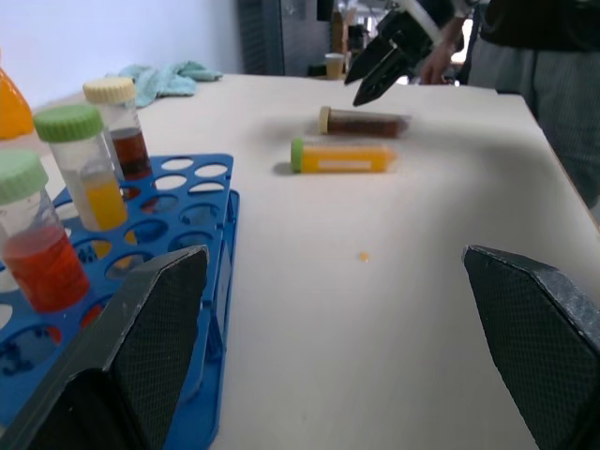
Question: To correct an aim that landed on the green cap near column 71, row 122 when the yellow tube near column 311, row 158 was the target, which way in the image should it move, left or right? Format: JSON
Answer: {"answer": "right"}

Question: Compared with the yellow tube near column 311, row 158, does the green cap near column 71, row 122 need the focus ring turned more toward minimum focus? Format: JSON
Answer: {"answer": "yes"}

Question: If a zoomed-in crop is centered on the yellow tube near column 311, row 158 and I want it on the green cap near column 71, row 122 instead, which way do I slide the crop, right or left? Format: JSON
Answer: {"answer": "left"}

